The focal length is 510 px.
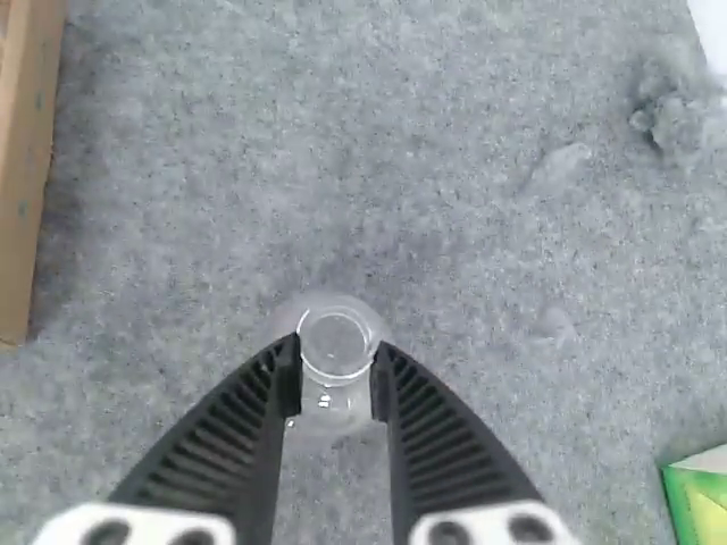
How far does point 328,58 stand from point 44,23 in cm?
13.9

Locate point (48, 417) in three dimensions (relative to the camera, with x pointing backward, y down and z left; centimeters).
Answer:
(-20.1, 5.7, 12.8)

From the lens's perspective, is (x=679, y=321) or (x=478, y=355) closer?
(x=478, y=355)

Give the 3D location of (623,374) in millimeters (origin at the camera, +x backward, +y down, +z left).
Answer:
(-298, 59, -145)

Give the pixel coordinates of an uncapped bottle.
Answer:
[332, 338]

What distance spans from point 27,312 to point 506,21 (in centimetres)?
32.5

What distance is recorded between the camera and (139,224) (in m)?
0.23

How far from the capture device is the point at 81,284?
0.714 ft

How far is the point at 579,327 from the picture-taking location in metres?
0.30

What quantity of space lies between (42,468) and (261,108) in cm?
18.9

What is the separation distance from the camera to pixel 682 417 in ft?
1.00

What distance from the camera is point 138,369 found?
21.6 cm

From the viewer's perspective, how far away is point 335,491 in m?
0.23

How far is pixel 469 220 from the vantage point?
0.957 ft

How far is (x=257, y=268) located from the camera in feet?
0.80

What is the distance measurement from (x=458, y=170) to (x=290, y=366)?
8.08 inches

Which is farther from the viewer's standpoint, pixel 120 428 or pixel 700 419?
pixel 700 419

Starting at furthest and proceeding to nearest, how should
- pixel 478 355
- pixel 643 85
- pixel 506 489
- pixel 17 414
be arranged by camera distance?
pixel 643 85 > pixel 478 355 > pixel 17 414 > pixel 506 489
